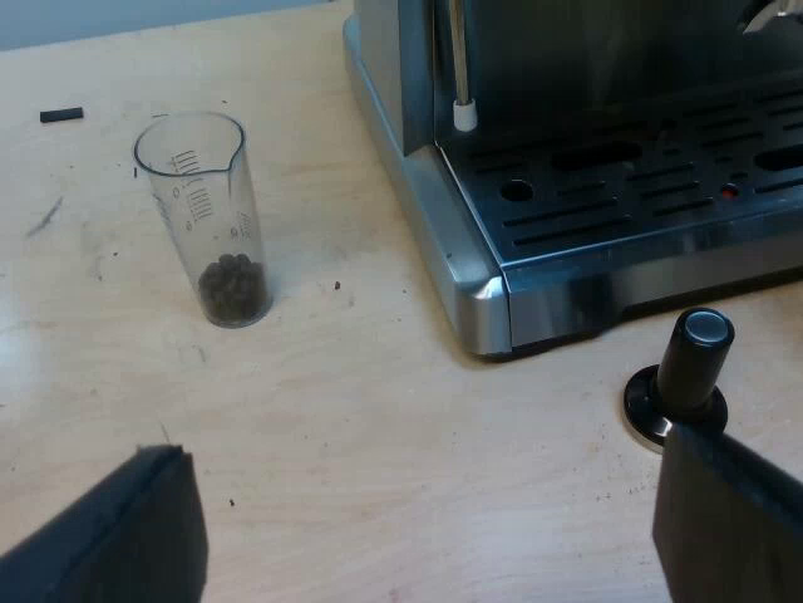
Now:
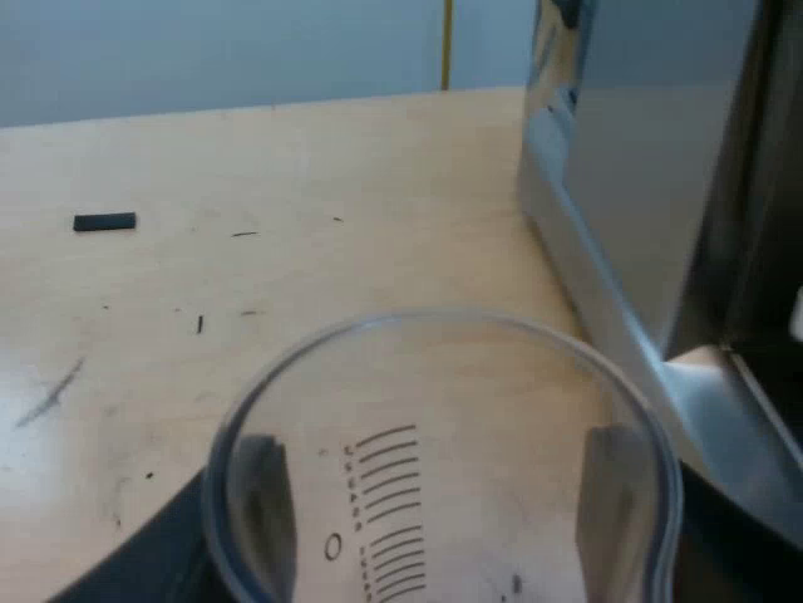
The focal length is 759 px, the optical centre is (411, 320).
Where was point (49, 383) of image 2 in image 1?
[42, 213]
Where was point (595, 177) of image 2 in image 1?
[372, 55]
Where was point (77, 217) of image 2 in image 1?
[41, 113]
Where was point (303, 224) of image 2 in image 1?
[200, 106]
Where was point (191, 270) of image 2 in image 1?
[125, 141]
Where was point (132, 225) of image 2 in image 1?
[81, 115]
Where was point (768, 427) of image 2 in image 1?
[449, 181]
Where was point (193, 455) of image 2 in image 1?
[140, 242]
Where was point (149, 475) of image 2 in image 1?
[115, 254]
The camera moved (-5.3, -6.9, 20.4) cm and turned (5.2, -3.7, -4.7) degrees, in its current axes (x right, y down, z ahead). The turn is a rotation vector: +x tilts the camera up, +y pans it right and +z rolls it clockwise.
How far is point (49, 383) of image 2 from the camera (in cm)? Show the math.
Same point in image 1: (42, 213)
Lens distortion: small
Without the rotation = (42, 213) rotated by (-5.2, 3.7, 4.7) degrees = (111, 258)
Parallax in y = 258 - 383 = -125 px
Pixels from centre = 258 - 320 = -62 px
Depth = (focal length * move down - pixels from centre * move ahead) / parallax = (759 * (-6.9) - (-62) * 20.4) / (-125) = (-5237.1 - (-1264.8)) / (-125) = -3972.3 / (-125) = 31.8 cm
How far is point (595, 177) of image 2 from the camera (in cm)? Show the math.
Same point in image 1: (372, 55)
Lens distortion: small
Without the rotation = (372, 55) rotated by (-5.2, 3.7, 4.7) degrees = (440, 130)
Parallax in x = 440 - 595 = -155 px
Pixels from centre = 440 - 411 = 29 px
Depth = (focal length * move right - pixels from centre * move ahead) / parallax = (759 * (-5.3) - 29 * 20.4) / (-155) = (-4022.7 - 591.6) / (-155) = -4614.3 / (-155) = 29.8 cm
